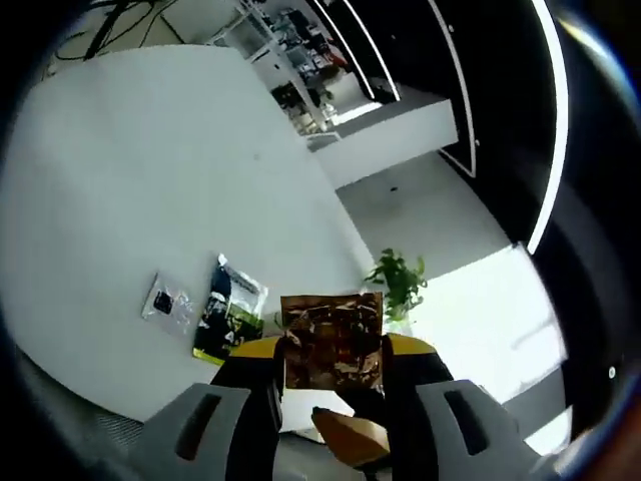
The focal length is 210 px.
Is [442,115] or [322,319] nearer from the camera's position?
[322,319]

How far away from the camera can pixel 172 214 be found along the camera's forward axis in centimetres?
23.7

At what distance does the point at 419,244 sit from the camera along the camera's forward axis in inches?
109.43

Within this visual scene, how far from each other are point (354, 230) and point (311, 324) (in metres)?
1.366

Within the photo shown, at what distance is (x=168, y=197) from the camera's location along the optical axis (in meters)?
0.236

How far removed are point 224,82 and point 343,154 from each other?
2528mm

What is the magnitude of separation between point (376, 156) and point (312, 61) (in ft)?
7.382

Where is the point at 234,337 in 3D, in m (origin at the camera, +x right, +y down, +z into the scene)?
(-0.130, 0.140, 0.262)

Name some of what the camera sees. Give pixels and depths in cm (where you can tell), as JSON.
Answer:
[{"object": "small clear plastic packet", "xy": [167, 301]}, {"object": "green-and-black printed sachet", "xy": [229, 310], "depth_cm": 27.6}, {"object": "white table", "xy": [130, 170]}]

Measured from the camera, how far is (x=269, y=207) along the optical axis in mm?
503

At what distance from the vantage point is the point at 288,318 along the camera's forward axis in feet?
0.386

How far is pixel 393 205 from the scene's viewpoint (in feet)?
10.956

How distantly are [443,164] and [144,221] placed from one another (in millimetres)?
4217

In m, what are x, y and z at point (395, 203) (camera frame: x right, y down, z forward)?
(1.158, -0.590, 3.335)

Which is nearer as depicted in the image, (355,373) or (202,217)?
(355,373)

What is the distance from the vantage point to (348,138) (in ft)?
8.719

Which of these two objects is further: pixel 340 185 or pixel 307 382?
pixel 340 185

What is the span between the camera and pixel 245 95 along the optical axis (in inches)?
23.16
